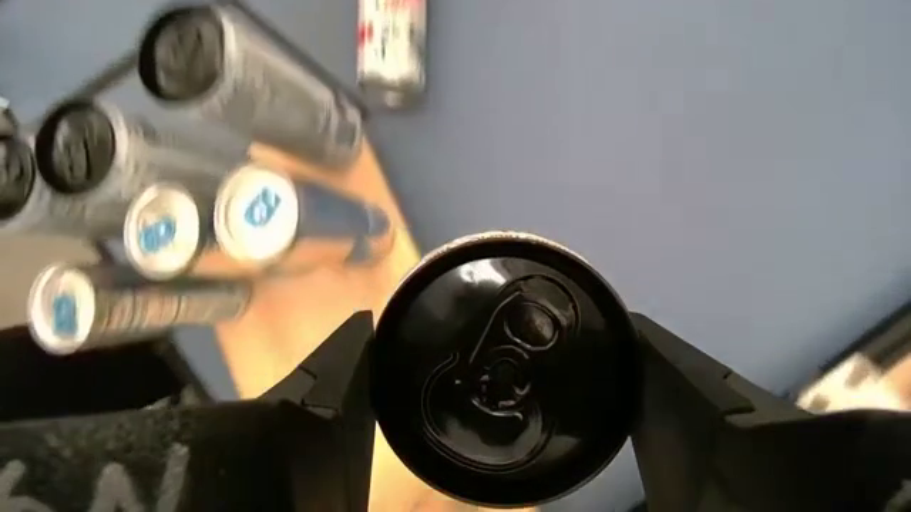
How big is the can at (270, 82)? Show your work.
Actual span ~ 14.9 cm
Opposite edges: (145, 34), (361, 118)
Span in the image = sqrt((361 - 145)**2 + (118 - 34)**2) = 232 px
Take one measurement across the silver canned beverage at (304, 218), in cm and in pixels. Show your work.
Actual span ~ 4.6 cm
Opposite edges: (290, 266), (315, 184)
Span in the image = sqrt((315 - 290)**2 + (266 - 184)**2) = 86 px
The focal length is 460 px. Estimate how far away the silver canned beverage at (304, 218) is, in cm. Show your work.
Distance from the camera = focal length * actual span / span in the image = 460 * 4.6 / 86 = 24.6 cm
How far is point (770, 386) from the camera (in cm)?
33.3
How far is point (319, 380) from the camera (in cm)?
7.0
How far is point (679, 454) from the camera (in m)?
0.07
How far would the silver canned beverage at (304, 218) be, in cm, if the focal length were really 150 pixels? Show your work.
Distance from the camera = focal length * actual span / span in the image = 150 * 4.6 / 86 = 8.0 cm
